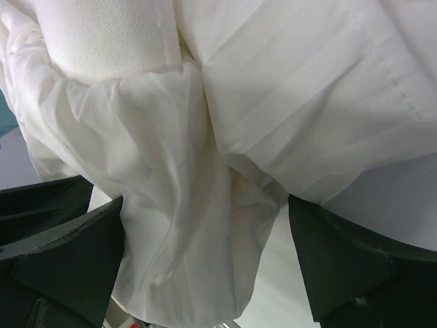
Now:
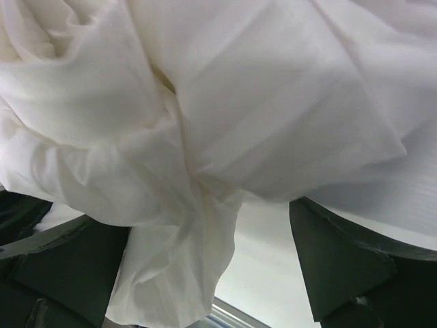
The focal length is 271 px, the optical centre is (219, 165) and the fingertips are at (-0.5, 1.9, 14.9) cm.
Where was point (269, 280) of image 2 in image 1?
[286, 320]
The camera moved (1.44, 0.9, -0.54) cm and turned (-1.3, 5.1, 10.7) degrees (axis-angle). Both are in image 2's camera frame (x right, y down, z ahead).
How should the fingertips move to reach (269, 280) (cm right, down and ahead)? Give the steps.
In image 1: (286, 320)
Lens distortion: small
With the camera's turn undone = (286, 320) rotated by (1.3, -5.1, -10.7) degrees = (286, 296)
Parallax in x = 286 - 269 = 17 px
Pixels from centre = 286 - 219 = 67 px
Depth = (focal length * move right - pixels from centre * move ahead) / parallax = (271 * 1.44 - 67 * (-0.54)) / 17 = (390.24 - (-36.18)) / 17 = 426.42 / 17 = 25.1 cm
Right of the camera = (x - centre x) * depth / focal length = (269 - 219) * 25.1 / 271 = 4.6 cm
Down from the camera = (y - centre y) * depth / focal length = (280 - 165) * 25.1 / 271 = 10.7 cm
From the fingertips = (right, down, depth) - fingertips = (4.6, 10.7, 25.1) - (-0.5, 1.9, 14.9) = (5.1, 8.8, 10.2) cm
Between the fingers? no
